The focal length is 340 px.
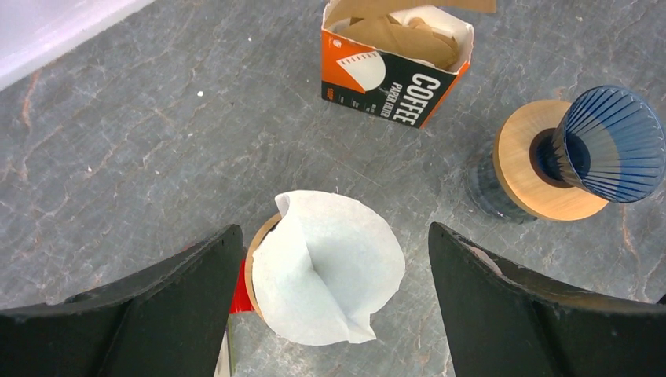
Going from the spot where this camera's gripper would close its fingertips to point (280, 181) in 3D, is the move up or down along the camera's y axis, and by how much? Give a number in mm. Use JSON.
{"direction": "up", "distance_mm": 29}

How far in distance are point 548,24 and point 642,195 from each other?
0.33 m

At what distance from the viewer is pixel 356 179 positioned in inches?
16.35

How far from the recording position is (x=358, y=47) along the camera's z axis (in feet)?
1.04

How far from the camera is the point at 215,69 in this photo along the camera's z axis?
43.4cm

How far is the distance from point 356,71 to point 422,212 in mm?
181

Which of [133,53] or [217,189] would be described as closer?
[217,189]

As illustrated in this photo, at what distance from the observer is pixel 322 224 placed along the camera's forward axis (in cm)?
25.5

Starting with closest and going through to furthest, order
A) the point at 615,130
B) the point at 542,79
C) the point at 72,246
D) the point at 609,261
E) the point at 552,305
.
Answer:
the point at 552,305 → the point at 615,130 → the point at 72,246 → the point at 609,261 → the point at 542,79

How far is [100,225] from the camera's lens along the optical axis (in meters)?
0.39

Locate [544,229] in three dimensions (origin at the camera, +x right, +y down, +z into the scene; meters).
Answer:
(0.254, 0.049, 0.415)

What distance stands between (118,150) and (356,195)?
0.958ft

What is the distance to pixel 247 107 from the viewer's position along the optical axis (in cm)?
42.6

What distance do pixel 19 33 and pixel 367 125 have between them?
0.43m

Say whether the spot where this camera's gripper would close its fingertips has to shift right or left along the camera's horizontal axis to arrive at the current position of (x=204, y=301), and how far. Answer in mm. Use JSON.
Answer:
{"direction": "left", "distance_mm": 40}

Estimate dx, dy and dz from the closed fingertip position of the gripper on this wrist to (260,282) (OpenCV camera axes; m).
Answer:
(-0.047, 0.040, 0.064)

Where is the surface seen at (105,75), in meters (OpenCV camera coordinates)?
(-0.294, -0.144, 0.424)

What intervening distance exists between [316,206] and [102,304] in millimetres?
165

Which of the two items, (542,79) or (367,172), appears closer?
(367,172)

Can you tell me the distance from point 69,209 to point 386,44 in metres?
0.40

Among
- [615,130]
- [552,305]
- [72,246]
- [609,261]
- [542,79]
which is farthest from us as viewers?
[542,79]

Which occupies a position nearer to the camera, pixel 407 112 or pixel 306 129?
pixel 407 112

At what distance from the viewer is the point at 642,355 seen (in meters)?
0.05

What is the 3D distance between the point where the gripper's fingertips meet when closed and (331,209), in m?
0.09

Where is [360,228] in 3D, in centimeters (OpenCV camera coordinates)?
(1.6, 2.8, 24.5)

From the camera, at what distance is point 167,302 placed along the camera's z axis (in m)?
0.08

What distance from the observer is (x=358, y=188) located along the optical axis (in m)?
0.41
